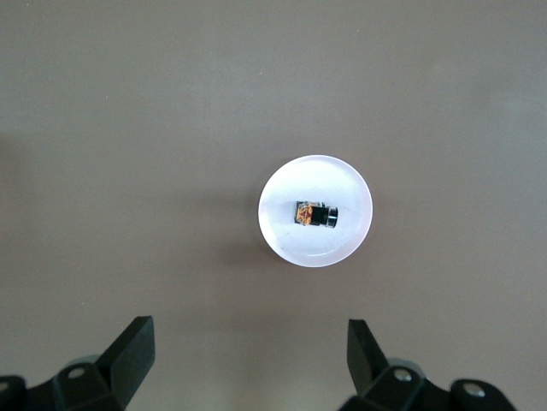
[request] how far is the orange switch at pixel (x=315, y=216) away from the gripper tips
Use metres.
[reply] 0.371m.
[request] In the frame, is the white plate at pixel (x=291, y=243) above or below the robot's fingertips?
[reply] Above.
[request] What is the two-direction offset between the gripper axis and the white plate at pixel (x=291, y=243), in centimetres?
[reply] Right: 4.0cm, down: 4.7cm.
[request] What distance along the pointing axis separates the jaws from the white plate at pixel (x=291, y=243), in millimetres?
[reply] 390mm.
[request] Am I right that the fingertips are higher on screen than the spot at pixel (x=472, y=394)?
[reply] Yes.
